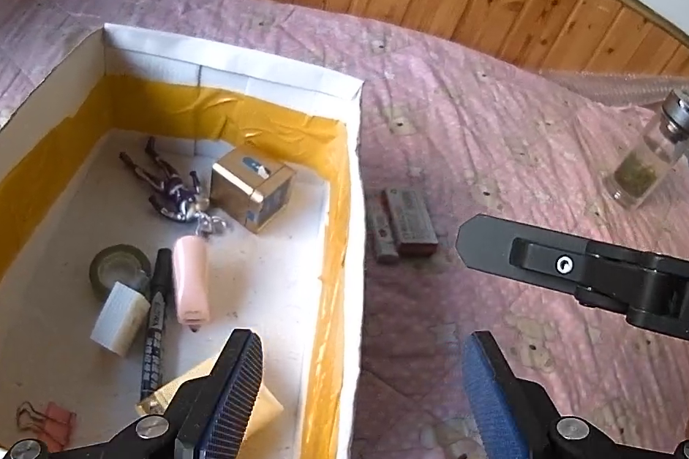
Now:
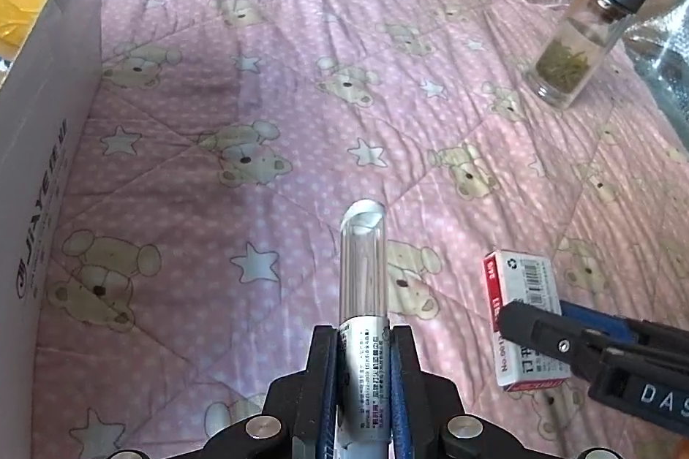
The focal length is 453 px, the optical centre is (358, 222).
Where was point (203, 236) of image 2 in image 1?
[408, 310]
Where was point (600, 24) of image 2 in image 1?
[667, 144]
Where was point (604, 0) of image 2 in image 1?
[672, 125]
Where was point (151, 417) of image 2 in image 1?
[383, 434]
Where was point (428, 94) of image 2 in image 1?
[540, 202]
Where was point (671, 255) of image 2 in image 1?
out of view
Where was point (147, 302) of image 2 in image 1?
[375, 355]
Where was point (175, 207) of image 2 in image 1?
[386, 287]
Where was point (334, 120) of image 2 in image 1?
hidden
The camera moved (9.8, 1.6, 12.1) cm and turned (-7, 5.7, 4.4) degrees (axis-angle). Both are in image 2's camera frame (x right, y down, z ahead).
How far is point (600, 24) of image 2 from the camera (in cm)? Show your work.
Match in image 1: (667, 144)
Lens distortion: too large to triangulate
Depth by eye ~ 41.8 cm
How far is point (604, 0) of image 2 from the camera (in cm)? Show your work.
Match in image 1: (672, 125)
Lens distortion: too large to triangulate
Depth by eye ~ 39.2 cm
